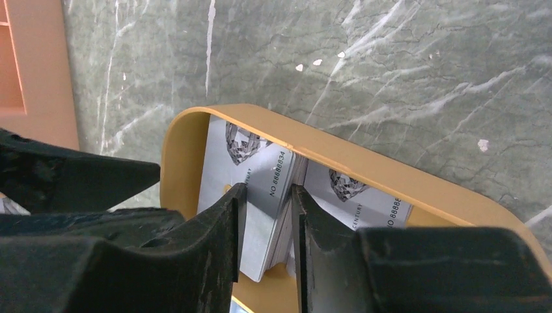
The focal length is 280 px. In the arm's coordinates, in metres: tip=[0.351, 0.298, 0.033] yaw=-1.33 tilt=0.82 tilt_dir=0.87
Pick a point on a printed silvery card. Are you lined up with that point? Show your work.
Printed silvery card: pixel (248, 160)
Spot straight below the gripper: (270, 190)
Offset right in the picture: about -0.009 m
Offset up in the picture: about 0.017 m
Picture right, in the arm's axes = (cos(yaw), sin(yaw)) = (cos(-1.33), sin(-1.33)) = (0.238, -0.971)
Picture up, in the arm's axes = (-sin(yaw), cos(yaw)) = (0.971, 0.238)
Move = offset right * picture right + offset up * picture up = -0.009 * (0.238, -0.971) + 0.017 * (0.971, 0.238) = (0.014, 0.013) m
Goal = tip + move = (0.351, 0.298) + (0.014, 0.013) = (0.365, 0.311) m
Distance to move = sqrt(0.014^2 + 0.013^2) = 0.019 m
Lined up (within 0.02 m)? 0.019 < 0.02, so yes
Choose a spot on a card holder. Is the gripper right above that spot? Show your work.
Card holder: pixel (447, 205)
Spot straight below the gripper: (270, 190)
Offset right in the picture: about 0.081 m
Offset up in the picture: about 0.011 m, after correcting for the viewing angle (in raw pixels, the point is below the landing spot)
Picture right, in the arm's axes = (cos(yaw), sin(yaw)) = (cos(-1.33), sin(-1.33)) = (0.238, -0.971)
Picture up, in the arm's axes = (-sin(yaw), cos(yaw)) = (0.971, 0.238)
Move = offset right * picture right + offset up * picture up = 0.081 * (0.238, -0.971) + 0.011 * (0.971, 0.238) = (0.030, -0.076) m
Goal = tip + move = (0.351, 0.298) + (0.030, -0.076) = (0.381, 0.222) m
Distance to move = sqrt(0.030^2 + (-0.076)^2) = 0.082 m
Lined up (within 0.02 m)? 0.082 >= 0.02, so no
